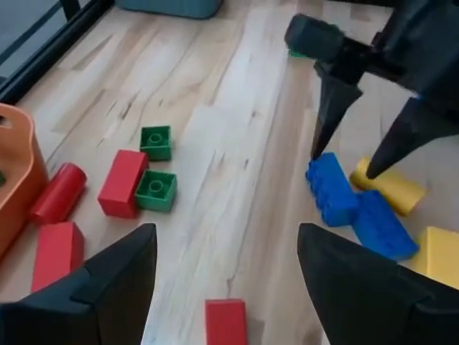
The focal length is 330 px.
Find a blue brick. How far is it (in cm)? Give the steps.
Location: (379, 229)
Edge pixels: (358, 198), (399, 259)
Size in pixels = √((399 − 358)² + (259 − 198)²) = 73 px
Real size ≈ 6.0 cm
Depth = focal length × real size ÷ size in pixels = 330 × 6.0 ÷ 73 = 27.1 cm
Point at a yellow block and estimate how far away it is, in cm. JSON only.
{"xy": [399, 189], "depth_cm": 29.9}
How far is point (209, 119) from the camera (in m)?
0.40
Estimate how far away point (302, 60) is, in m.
0.47
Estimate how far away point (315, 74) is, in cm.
44.6
